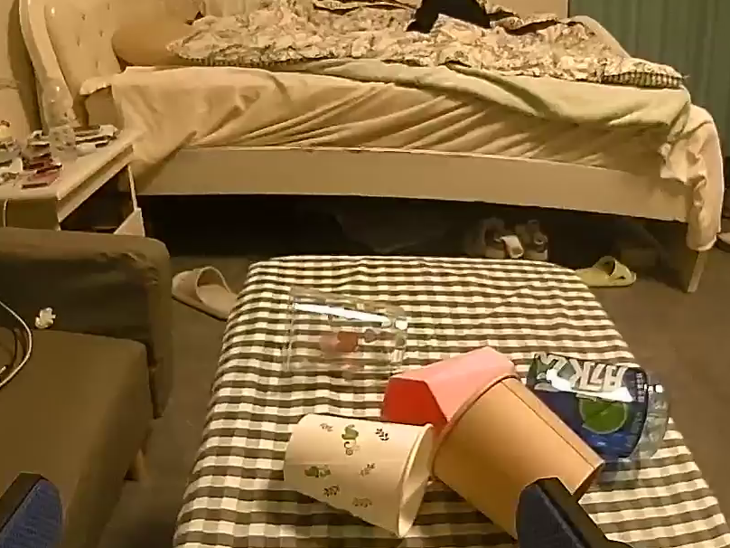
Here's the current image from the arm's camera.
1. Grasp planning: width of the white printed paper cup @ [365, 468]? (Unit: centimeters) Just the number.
5.8
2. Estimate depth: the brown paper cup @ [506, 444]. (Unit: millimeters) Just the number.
308
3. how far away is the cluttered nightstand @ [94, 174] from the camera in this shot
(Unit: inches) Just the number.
48.4
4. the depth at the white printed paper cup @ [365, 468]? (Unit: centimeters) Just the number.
31.5
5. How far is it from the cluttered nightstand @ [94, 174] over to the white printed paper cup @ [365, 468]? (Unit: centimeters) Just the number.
112.9
